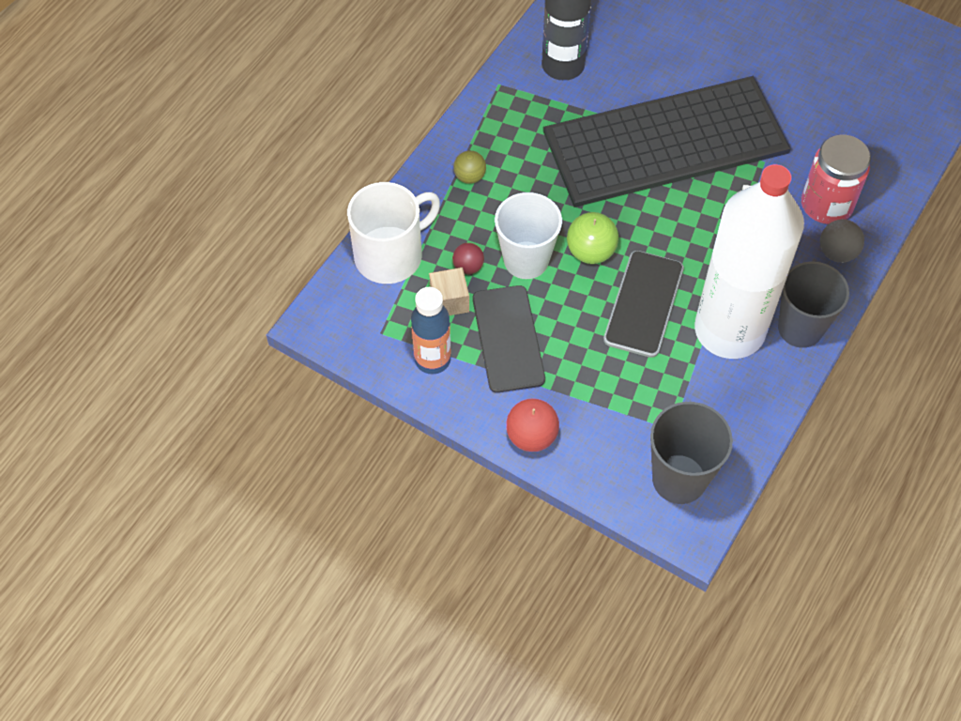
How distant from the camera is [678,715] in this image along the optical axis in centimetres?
228.8

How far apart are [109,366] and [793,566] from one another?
1.29 metres

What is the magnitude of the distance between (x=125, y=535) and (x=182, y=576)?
0.13m

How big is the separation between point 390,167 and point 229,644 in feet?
3.33

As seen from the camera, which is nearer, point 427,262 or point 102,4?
point 427,262

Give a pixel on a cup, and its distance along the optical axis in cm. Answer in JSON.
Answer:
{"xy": [688, 450], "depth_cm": 163.4}

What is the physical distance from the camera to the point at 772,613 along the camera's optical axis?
7.780 ft

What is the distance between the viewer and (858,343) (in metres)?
2.63

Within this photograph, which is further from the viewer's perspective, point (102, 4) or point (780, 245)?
point (102, 4)

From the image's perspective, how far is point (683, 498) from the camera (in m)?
1.60

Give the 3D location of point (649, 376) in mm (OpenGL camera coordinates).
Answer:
(205, -20, -1702)

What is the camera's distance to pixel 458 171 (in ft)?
5.95

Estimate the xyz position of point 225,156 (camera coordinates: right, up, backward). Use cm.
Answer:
(-51.4, 41.2, -283.8)

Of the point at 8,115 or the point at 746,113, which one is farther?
the point at 8,115

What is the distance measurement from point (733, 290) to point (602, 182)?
305 millimetres

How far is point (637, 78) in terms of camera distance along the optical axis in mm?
1928

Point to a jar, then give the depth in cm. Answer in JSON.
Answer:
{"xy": [836, 178], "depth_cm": 172.7}

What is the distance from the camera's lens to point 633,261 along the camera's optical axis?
177.3cm

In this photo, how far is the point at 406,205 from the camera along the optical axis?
174.5cm
